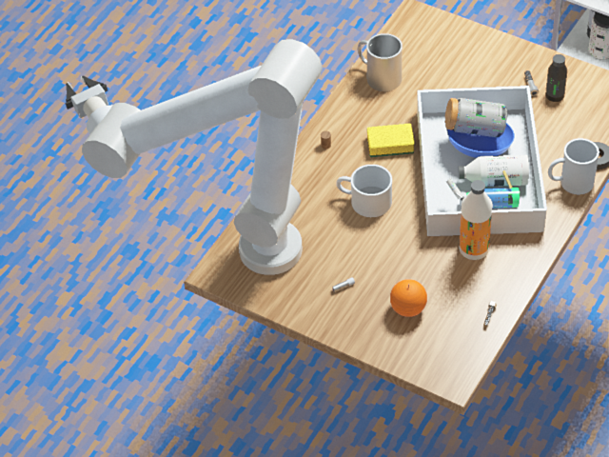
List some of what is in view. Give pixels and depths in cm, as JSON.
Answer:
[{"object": "bottle", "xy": [476, 223], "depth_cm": 360.2}, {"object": "jar", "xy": [476, 117], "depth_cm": 381.8}]

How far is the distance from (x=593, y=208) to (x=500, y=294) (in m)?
1.26

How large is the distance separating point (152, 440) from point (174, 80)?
1311mm

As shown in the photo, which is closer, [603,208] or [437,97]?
[437,97]

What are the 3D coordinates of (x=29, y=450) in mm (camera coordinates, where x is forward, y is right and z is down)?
(4363, -715, 576)

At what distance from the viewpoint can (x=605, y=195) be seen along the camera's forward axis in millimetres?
4844

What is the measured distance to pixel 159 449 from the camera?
14.272 ft

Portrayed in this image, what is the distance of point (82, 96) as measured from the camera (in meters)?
3.52

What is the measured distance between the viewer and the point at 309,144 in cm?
393.6

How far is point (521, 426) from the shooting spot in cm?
435.5

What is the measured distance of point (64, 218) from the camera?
15.962 ft

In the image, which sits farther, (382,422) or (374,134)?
(382,422)

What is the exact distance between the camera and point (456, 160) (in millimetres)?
3883

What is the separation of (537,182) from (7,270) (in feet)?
5.51

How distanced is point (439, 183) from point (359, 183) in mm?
185

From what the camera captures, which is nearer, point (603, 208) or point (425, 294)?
point (425, 294)

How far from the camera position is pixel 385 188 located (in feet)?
12.54

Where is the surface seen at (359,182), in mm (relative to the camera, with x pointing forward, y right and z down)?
(3814, 124, -105)
